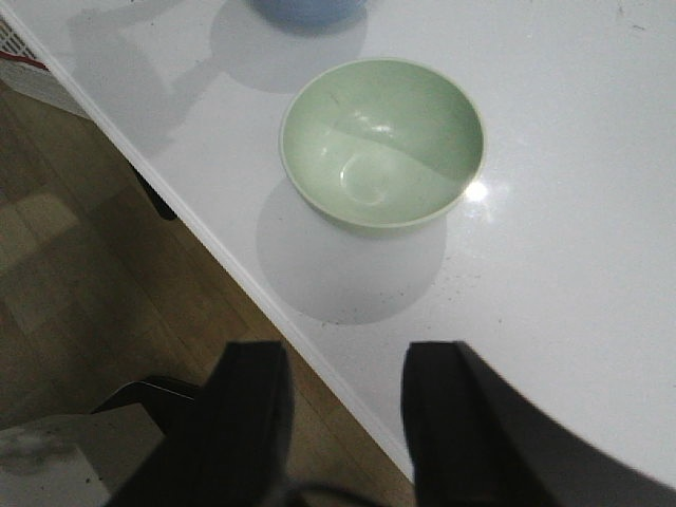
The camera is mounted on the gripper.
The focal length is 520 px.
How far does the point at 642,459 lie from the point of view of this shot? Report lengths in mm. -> About 312 millimeters.
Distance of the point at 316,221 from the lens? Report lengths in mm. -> About 380 millimeters.
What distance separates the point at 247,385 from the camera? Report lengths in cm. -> About 9.4 centimeters.
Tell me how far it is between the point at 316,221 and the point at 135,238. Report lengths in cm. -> About 97.1 centimeters.
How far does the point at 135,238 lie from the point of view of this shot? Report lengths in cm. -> About 123.6 centimeters.
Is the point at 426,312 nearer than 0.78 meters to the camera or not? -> Yes.
